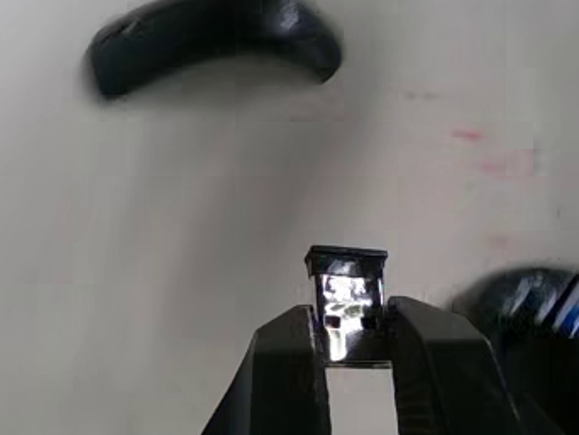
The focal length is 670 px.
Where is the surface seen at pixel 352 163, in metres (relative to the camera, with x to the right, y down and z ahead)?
(0.025, -0.021, 0.262)

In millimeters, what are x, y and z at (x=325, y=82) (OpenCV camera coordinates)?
(16, -59, 293)

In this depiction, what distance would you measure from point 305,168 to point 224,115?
0.046 m

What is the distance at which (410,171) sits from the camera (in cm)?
25.8

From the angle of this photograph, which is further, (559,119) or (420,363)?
(559,119)

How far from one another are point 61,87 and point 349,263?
8.90 inches

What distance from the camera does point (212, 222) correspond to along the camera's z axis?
245mm

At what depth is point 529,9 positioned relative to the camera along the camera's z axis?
32.0 centimetres

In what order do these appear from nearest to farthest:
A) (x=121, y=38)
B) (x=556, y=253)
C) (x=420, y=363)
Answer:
(x=420, y=363) < (x=556, y=253) < (x=121, y=38)

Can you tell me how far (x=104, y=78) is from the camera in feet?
0.939

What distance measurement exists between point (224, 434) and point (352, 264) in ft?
0.160

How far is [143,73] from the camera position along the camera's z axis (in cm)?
28.5

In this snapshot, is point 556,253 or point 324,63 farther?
point 324,63

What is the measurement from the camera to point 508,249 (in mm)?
233

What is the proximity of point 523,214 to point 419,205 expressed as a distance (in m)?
0.038

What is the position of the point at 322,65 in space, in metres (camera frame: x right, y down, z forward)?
(0.014, -0.065, 0.289)

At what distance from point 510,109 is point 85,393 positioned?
0.199 metres

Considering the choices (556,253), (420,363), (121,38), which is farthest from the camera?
(121,38)

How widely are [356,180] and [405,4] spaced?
116mm

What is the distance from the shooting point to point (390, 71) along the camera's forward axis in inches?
11.63

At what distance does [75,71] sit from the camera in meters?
0.305

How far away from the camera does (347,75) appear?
296mm

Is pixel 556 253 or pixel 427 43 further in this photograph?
pixel 427 43
